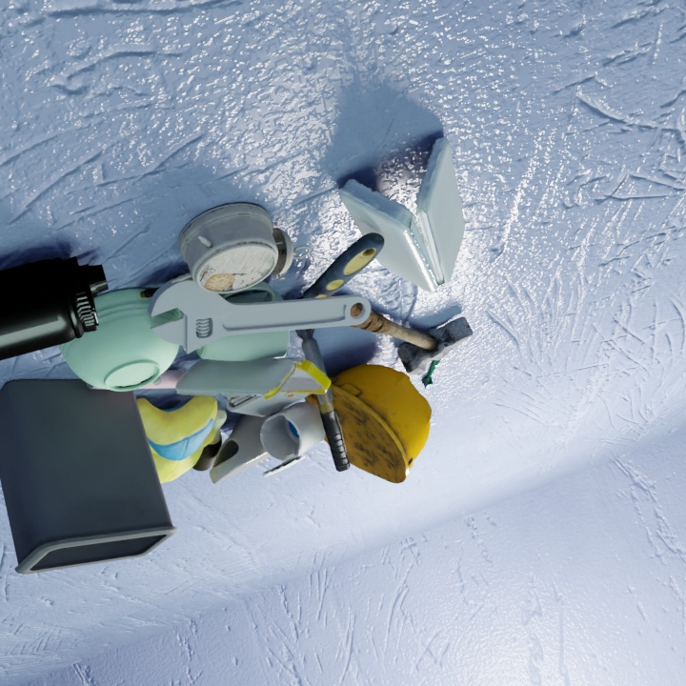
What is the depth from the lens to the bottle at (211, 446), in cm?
142.5
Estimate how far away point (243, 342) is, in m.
1.012
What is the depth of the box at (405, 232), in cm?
99.1
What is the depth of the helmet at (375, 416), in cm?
140.2
